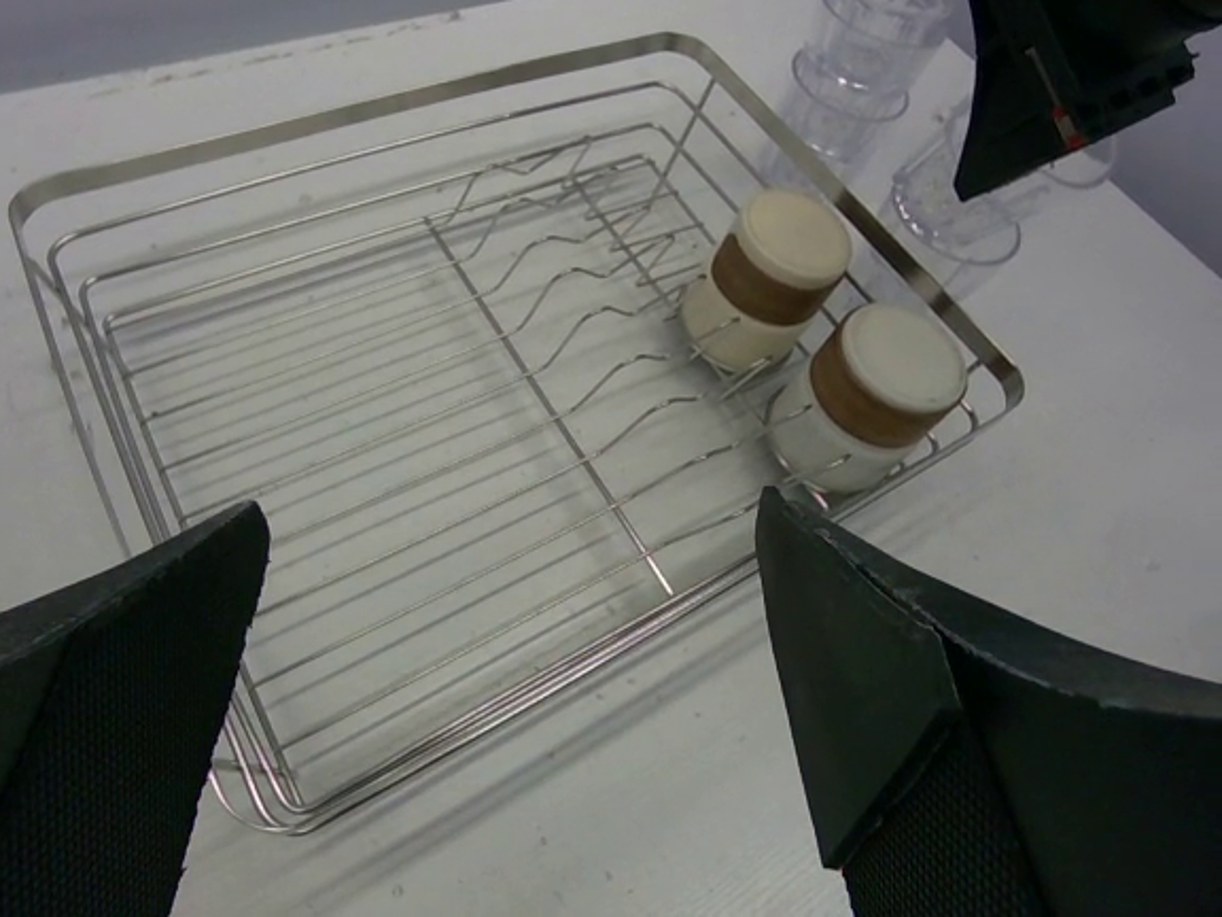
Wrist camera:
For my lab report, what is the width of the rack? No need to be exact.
The rack measures 430 mm across.
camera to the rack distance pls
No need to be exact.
Looking through the camera, the rack is about 496 mm away.
